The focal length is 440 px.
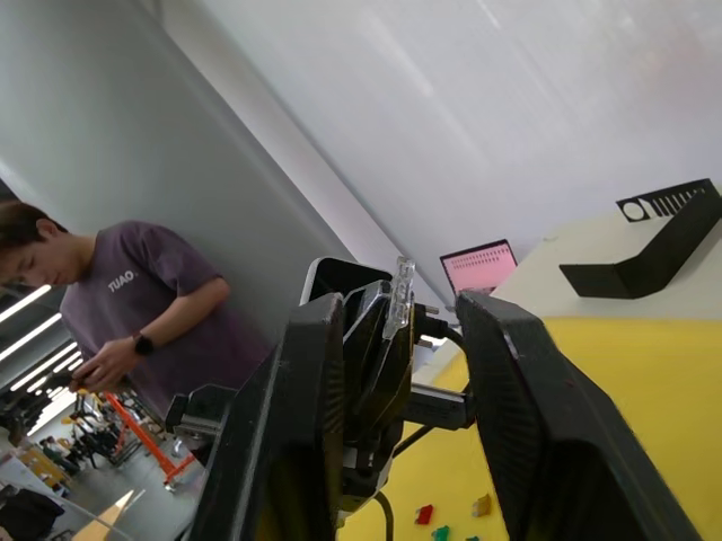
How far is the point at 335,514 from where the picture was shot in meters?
0.069

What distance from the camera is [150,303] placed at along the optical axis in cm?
117.1

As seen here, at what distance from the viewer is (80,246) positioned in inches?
45.83

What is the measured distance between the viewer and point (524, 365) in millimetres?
68

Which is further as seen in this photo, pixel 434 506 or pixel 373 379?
pixel 434 506

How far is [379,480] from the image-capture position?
0.489 feet

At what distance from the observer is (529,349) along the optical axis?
71mm

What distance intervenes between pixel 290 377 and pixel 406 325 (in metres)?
0.044

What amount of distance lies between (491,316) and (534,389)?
18 mm

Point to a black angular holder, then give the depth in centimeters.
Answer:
[668, 250], 56.8 centimeters

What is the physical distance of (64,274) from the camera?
1.141 meters

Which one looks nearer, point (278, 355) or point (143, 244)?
point (278, 355)

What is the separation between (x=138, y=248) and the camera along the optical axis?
1.170 meters

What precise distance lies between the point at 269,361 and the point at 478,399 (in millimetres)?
42

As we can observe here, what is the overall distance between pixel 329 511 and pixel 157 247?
122.9 centimetres

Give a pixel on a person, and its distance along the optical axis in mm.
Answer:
[125, 304], 1161 mm

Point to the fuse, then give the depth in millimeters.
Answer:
(397, 295), 104 millimeters

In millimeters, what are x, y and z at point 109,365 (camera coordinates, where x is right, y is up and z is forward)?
(-604, -236, 1068)

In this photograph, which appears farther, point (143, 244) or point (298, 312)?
point (143, 244)

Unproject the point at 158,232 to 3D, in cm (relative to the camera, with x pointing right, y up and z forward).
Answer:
(-54.1, 9.5, 119.1)
